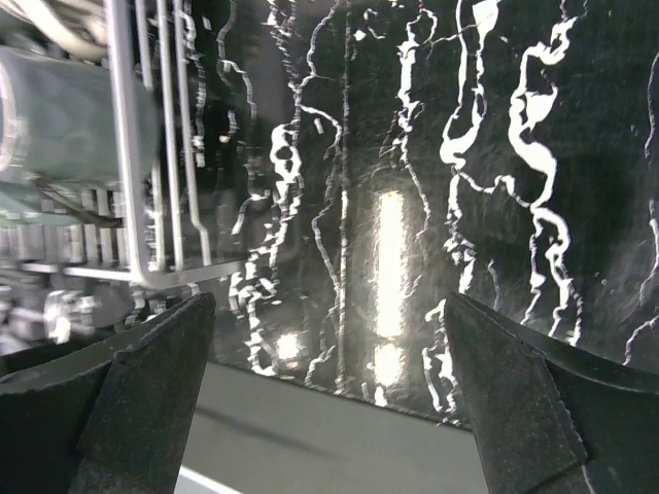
Please tell me the depth of the surface at (56, 120) as seen from the camera.
A. 0.521 meters
B. 0.244 meters
B
Estimate the distance from the camera to the cup at pixel (71, 117).
A. 1.205 meters
B. 0.251 meters
C. 2.641 meters
D. 0.550 meters
B
I want to know how far the surface at (112, 120) is from the camera.
A. 0.069 meters
B. 0.137 meters
C. 0.035 meters
D. 0.271 meters
D
What is the depth separation between the surface at (401, 84) and the surface at (291, 96), the farther of the two?
A. 0.005 meters
B. 0.009 meters
C. 0.040 meters
D. 0.019 meters
C
From the viewpoint of this shot, is the surface at (269, 423) under 0.15 meters away?
A. Yes
B. No
B
